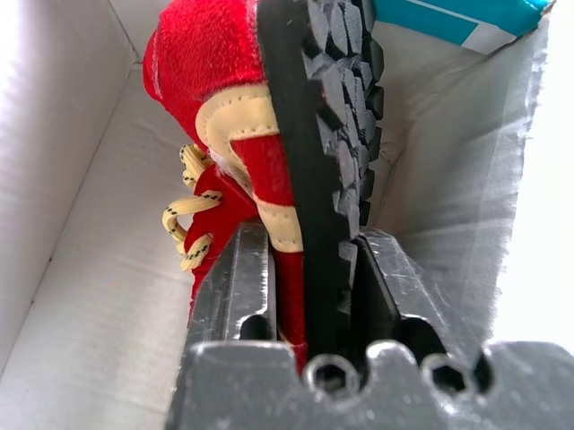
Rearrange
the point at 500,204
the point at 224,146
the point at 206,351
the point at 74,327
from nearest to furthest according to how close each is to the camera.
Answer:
1. the point at 206,351
2. the point at 224,146
3. the point at 500,204
4. the point at 74,327

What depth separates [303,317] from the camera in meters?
0.078

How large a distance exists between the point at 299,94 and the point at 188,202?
2.71 inches

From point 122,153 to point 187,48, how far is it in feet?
0.556

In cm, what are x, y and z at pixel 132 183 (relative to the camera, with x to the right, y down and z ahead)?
(-9.1, -1.9, 21.4)

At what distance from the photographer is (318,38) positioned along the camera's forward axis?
0.064 m

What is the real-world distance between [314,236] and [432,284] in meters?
0.025

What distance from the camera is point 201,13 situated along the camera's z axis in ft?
0.215

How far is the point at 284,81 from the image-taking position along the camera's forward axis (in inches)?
2.45

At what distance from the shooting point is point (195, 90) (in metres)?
0.068

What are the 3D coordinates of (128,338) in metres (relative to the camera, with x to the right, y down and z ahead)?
(-0.087, 0.070, 0.198)

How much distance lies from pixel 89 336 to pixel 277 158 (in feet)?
0.617

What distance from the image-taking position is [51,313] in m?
0.200

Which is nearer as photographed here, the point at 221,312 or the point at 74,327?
the point at 221,312

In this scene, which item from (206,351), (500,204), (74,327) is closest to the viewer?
(206,351)

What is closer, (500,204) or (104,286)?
(500,204)

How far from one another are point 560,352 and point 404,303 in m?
0.023

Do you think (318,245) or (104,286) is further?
(104,286)

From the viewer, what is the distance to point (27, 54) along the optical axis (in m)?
0.144

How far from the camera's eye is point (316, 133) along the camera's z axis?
2.53 inches

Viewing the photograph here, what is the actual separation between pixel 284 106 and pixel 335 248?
0.095 feet

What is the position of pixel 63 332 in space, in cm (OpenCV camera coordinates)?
(-12.4, 6.7, 19.8)

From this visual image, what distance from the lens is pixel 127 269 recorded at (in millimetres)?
205
